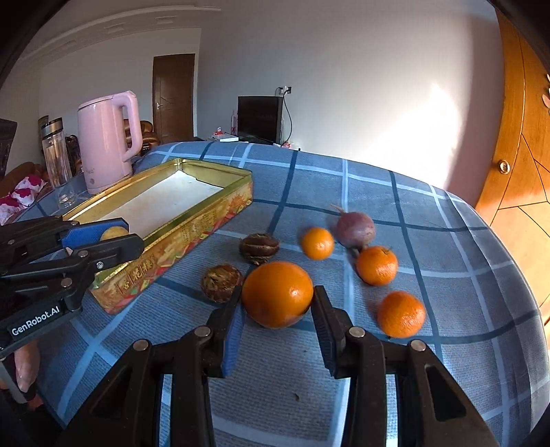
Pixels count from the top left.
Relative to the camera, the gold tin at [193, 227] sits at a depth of 23 centimetres.
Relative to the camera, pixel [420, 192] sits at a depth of 35 centimetres.
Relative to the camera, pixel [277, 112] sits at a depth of 157 centimetres.
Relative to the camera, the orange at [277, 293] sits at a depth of 10 centimetres.
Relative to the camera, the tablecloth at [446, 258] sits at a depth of 24 centimetres.
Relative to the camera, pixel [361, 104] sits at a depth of 111 centimetres.
